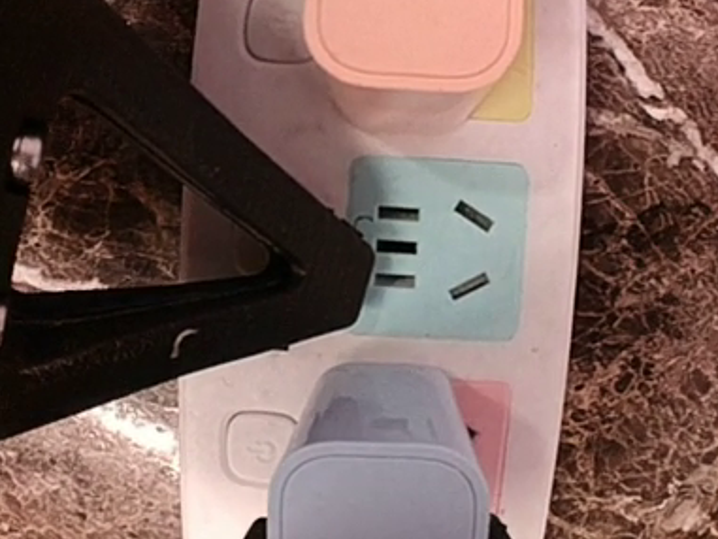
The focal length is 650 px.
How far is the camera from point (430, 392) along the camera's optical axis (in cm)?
10.2

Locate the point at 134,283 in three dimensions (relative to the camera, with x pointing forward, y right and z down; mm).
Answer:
(154, -55, 4)

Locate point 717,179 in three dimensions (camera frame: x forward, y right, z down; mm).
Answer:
(146, 91, -21)

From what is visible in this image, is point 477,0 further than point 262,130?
No

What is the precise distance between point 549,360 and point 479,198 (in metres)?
0.034

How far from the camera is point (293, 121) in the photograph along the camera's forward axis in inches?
4.67

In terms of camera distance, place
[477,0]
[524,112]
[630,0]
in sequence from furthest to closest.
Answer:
1. [630,0]
2. [524,112]
3. [477,0]

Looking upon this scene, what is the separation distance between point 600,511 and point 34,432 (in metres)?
0.153

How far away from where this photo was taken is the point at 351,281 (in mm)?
112

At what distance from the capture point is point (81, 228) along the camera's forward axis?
0.153 m

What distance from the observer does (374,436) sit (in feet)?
0.263

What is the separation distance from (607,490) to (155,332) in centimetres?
12.5

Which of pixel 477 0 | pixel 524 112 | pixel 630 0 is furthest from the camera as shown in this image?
pixel 630 0

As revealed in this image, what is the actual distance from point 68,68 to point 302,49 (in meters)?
0.056

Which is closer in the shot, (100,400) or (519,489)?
(100,400)

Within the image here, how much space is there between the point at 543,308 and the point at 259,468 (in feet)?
0.211

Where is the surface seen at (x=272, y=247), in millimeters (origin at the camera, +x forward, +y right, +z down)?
(103, -14, -3)

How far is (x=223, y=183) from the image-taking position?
3.63 inches

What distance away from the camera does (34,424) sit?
0.078 m

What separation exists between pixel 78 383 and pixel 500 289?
7.6 cm

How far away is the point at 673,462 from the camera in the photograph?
15.4 centimetres

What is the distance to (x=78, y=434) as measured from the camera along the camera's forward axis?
15.9 cm
